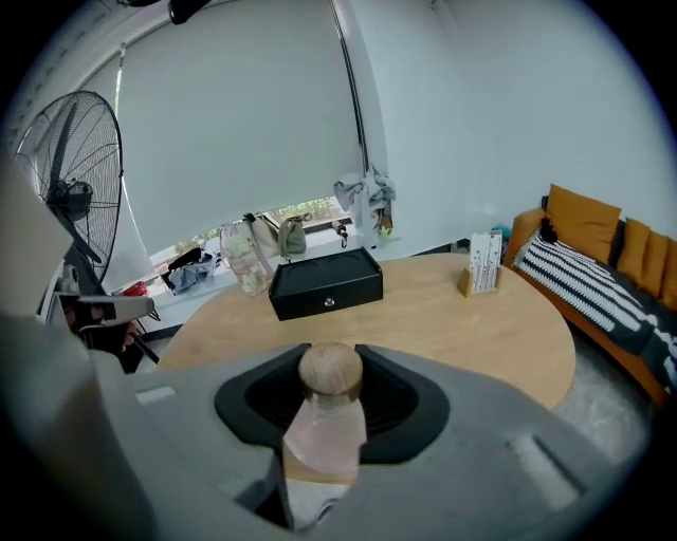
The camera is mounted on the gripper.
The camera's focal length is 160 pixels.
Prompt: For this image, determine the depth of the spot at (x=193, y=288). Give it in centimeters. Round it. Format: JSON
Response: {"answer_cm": 79}

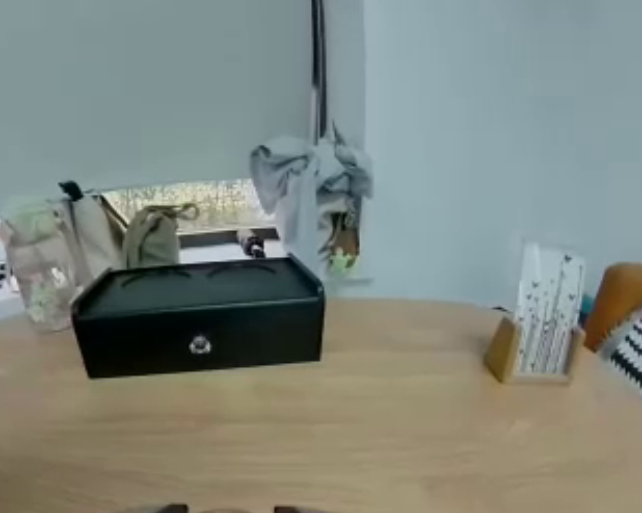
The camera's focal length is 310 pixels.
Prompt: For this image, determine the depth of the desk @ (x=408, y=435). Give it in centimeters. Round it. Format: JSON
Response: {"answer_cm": 22}

